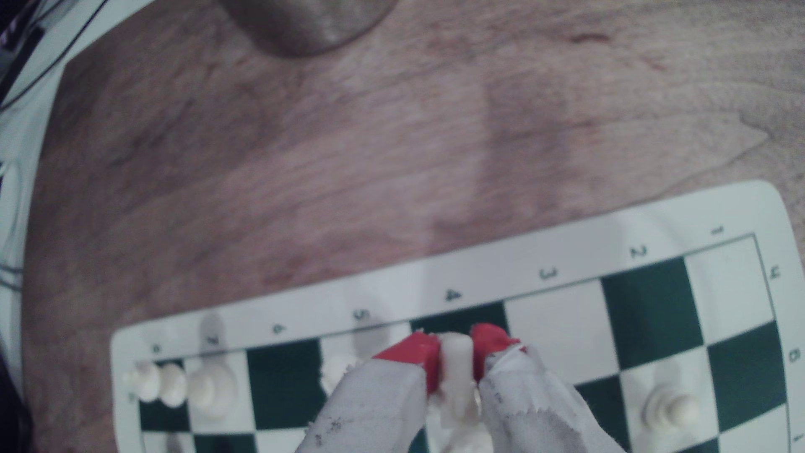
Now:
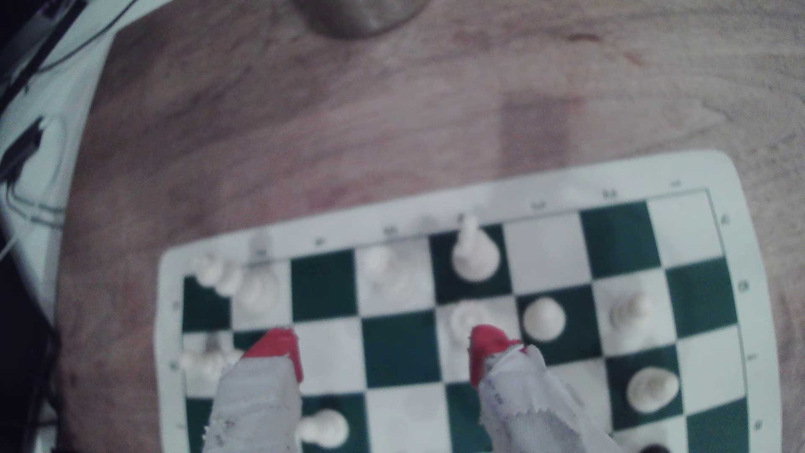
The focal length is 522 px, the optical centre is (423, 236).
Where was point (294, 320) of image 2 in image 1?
[258, 426]
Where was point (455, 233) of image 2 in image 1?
[444, 316]
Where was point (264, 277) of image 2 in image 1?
[217, 373]
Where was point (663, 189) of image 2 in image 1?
[703, 239]
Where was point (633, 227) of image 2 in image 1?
[668, 294]
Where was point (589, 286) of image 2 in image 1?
[616, 377]
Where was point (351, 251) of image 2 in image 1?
[316, 340]
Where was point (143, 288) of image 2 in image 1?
[99, 370]
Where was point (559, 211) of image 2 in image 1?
[575, 279]
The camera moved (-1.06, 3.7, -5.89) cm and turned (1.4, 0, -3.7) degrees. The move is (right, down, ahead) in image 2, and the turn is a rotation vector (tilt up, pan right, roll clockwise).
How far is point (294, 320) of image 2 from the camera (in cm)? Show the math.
Same point in image 1: (258, 426)
Lens distortion: too large to triangulate
Depth ≈ 25.9 cm
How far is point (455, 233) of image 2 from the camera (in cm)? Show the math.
Same point in image 1: (444, 316)
Lens distortion: small
Corrected for the turn = (444, 316) rotated by (-1.4, 0, 3.7) degrees = (438, 330)
Shift in y = 330 - 233 = 97 px
Pixels from centre = 330 - 236 = 94 px
Depth = (focal length × move down - pixels from centre × move ahead) / shift = (522 × 3.7 - 94 × (-5.89)) / 97 = (1931.4 - (-553.66)) / 97 = 2485.06 / 97 = 25.6 cm
